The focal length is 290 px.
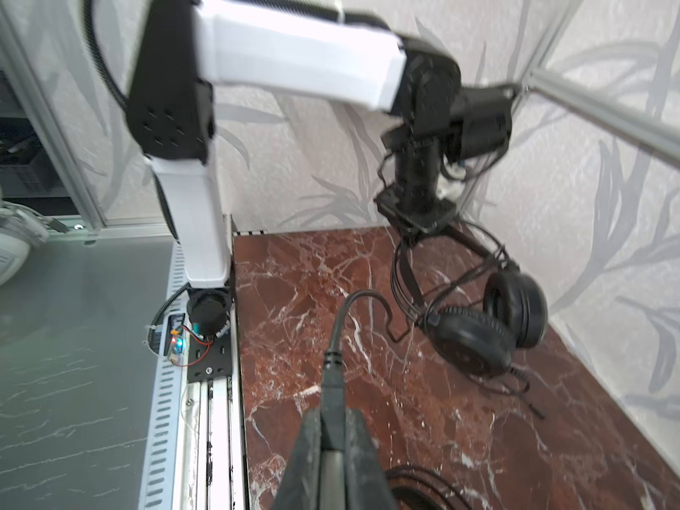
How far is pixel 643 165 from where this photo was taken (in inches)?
22.28

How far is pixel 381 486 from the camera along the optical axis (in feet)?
0.204

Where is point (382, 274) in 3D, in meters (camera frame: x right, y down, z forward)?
(0.102, 0.046, 0.716)

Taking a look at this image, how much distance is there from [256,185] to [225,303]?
371mm

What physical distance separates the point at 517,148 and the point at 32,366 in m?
1.117

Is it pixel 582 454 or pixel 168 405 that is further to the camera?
pixel 582 454

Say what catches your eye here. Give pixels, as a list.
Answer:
- cable plug (332, 371)
- headband (465, 241)

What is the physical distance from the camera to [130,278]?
57.3 cm

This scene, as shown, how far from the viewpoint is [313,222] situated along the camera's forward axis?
86.7 cm

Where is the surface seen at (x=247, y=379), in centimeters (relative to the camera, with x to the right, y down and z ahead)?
(-16.2, 20.2, 48.9)

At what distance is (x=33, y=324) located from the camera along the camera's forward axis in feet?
1.567

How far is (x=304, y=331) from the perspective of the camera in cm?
57.0

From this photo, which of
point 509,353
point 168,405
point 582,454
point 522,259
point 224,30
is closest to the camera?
point 224,30

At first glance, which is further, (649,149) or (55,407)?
(649,149)

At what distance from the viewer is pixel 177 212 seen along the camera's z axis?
0.326 m

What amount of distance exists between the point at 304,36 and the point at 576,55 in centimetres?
72.4

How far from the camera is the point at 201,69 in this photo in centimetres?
23.3

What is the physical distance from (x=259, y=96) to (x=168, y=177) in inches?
15.32
